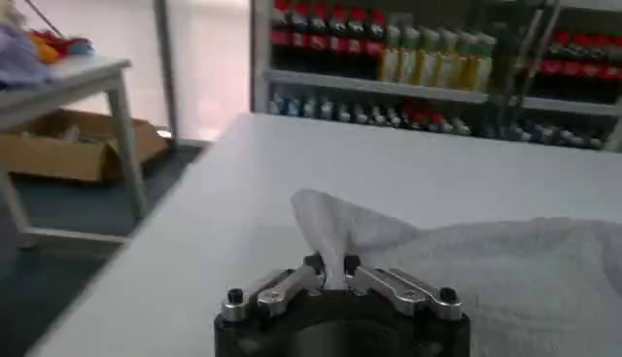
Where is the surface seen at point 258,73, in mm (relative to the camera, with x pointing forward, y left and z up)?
(1202, 202, 411)

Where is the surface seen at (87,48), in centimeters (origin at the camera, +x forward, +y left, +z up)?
(92.3, 65.0, 39.1)

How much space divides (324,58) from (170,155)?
1316mm

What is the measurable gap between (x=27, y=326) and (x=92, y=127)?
1.301 meters

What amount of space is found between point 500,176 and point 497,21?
1.126 m

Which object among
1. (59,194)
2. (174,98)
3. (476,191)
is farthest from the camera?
(174,98)

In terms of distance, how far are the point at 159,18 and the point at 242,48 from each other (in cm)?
46.4

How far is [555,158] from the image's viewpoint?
0.526 meters

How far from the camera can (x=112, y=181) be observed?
1.761 m

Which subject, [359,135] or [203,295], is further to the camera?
[359,135]

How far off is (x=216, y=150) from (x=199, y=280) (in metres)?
0.232

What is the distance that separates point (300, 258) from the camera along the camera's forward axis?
270mm

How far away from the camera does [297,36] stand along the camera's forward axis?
3.924ft

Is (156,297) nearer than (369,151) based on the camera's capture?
Yes

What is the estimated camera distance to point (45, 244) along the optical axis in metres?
1.308

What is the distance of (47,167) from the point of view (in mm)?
1653

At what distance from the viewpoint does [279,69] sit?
1246 millimetres

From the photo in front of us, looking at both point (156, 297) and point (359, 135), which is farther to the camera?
point (359, 135)

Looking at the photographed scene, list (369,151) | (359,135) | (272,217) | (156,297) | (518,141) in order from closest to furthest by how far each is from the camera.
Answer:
(156,297) → (272,217) → (369,151) → (359,135) → (518,141)

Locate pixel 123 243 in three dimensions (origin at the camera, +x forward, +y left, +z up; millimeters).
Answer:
(1256, 741, -238)

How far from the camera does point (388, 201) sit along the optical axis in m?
0.364

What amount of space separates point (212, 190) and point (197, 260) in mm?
106

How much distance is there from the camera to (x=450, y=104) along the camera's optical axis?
57.49 inches
